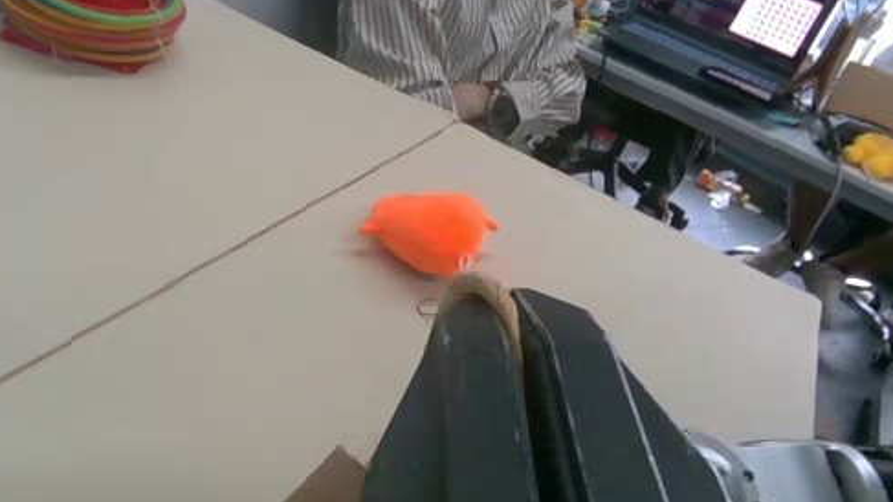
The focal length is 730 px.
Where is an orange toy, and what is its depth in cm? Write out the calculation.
Location: (433, 229)
Edges: (389, 196), (477, 256)
Size in pixels = sqrt((477 - 389)**2 + (256 - 196)**2) = 107 px
True size ~ 7.8 cm
Distance from the camera = focal length * true size / size in pixels = 730 * 7.8 / 107 = 53.2 cm
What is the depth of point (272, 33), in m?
0.886
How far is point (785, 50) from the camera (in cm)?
122.8
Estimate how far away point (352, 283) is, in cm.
51.3
